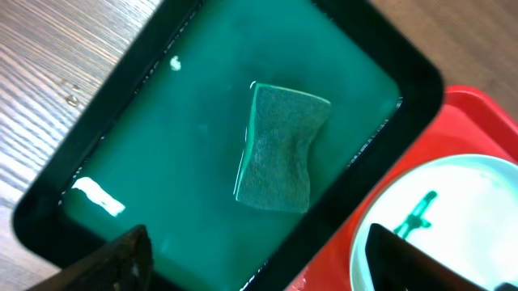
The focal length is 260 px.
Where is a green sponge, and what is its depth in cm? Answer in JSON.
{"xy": [290, 112], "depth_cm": 20.9}
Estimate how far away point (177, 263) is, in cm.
22.4
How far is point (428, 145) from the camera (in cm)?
22.8
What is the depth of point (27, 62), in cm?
19.1
